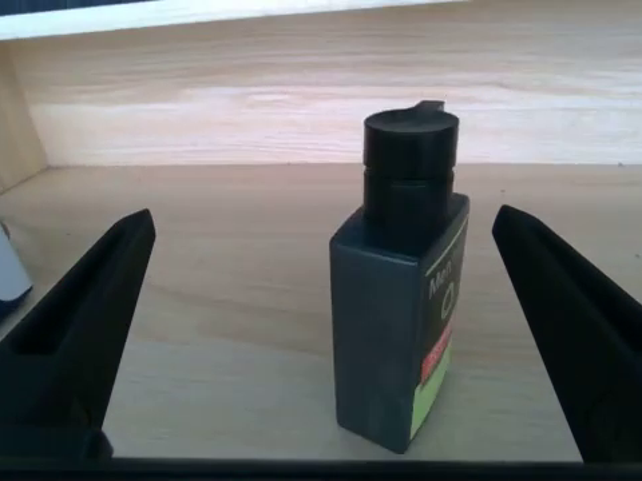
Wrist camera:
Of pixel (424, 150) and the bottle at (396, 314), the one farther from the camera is the bottle at (396, 314).
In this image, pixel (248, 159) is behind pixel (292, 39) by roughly 78 mm.
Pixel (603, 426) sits 83 mm from the camera.
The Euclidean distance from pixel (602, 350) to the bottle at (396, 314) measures 79 mm.
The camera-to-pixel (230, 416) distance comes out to 218 mm.
